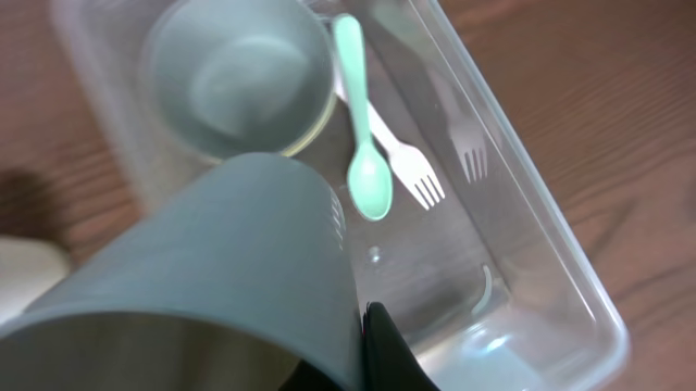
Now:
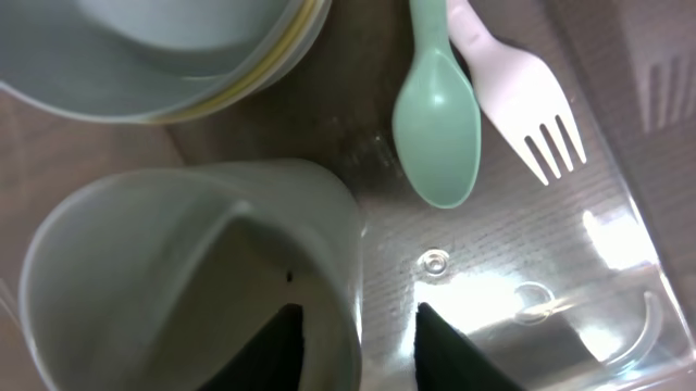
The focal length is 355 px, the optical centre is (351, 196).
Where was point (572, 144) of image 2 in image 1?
[436, 189]
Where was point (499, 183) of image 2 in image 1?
[404, 210]
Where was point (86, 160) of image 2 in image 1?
[157, 200]
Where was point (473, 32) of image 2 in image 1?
[385, 136]
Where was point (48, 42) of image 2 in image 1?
[180, 132]
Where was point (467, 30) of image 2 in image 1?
[382, 135]
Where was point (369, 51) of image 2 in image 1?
[335, 143]
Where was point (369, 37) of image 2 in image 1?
[335, 136]
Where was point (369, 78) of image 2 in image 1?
[335, 156]
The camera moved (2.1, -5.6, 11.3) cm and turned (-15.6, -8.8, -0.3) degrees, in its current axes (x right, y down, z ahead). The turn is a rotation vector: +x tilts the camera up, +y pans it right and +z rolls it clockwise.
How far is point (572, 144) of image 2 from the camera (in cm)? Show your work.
In image 1: (436, 189)
Lens distortion: small
Without the rotation = (436, 189) rotated by (15.6, 8.8, 0.3) degrees = (502, 87)
Disparity in x = 502 − 572 = -70 px
Pixels from centre = 502 − 351 = 151 px
Depth = (focal length × move right − pixels from centre × move ahead) / disparity = (355 × 2.1 − 151 × 11.3) / (-70) = (745.5 − 1706.3) / (-70) = -960.8 / (-70) = 13.7 cm
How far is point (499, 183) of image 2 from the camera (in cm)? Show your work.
In image 1: (404, 210)
Lens distortion: small
Without the rotation = (404, 210) rotated by (15.6, 8.8, 0.3) degrees = (464, 111)
Disparity in y = 111 − 183 = -72 px
Pixels from centre = 111 − 196 = -85 px
Depth = (focal length × move down − pixels from centre × move ahead) / disparity = (355 × (-5.6) − (-85) × 11.3) / (-72) = (-1988 − (-960.5)) / (-72) = -1027.5 / (-72) = 14.3 cm
